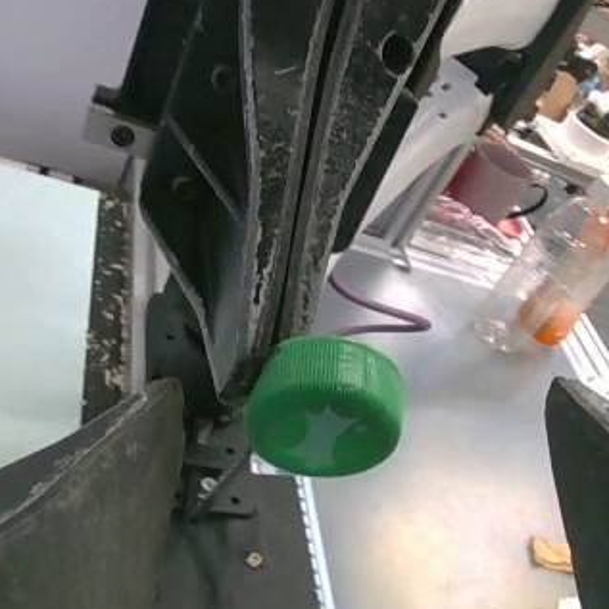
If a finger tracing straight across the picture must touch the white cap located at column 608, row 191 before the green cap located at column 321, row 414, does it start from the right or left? Right
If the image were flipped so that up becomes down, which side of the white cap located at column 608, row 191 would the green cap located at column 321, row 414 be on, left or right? Left
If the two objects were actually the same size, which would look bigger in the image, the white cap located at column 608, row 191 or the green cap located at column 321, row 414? The green cap
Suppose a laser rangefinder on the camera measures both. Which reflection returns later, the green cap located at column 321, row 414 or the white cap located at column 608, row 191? The white cap
